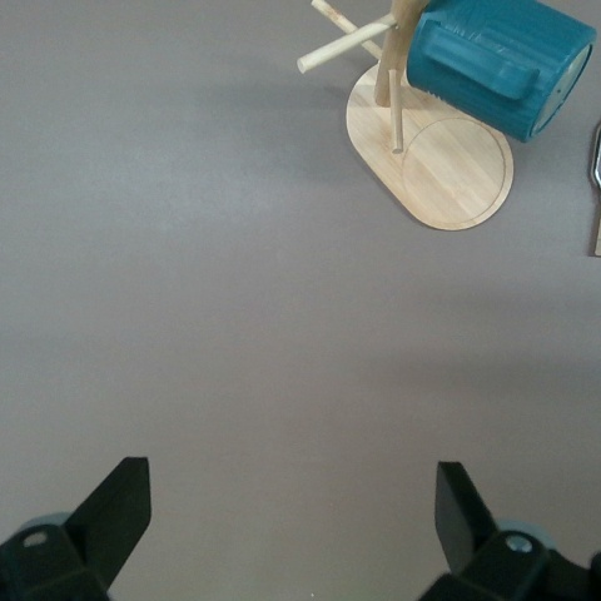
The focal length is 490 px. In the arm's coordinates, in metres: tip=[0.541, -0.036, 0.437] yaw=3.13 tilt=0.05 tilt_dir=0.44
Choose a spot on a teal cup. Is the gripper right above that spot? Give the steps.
Teal cup: at (505, 61)
Going straight down, the gripper lands at: (332, 316)
Offset right in the image ≈ 0.115 m
Offset up in the image ≈ 0.189 m
Image right, in the arm's axes = (cos(yaw), sin(yaw)) = (cos(3.13), sin(3.13)) = (-1.000, 0.012)
Image up, in the arm's axes = (-sin(yaw), cos(yaw)) = (-0.012, -1.000)
Move = offset right × image right + offset up × image up = 0.115 × (-1.000, 0.012) + 0.189 × (-0.012, -1.000) = (-0.117, -0.188) m
New position = tip + move = (0.541, -0.036) + (-0.117, -0.188) = (0.424, -0.224) m
Length of the move = √((-0.117)² + (-0.188)²) = 0.221 m
Lined up (within 0.02 m)? 0.221 ≥ 0.02, so no
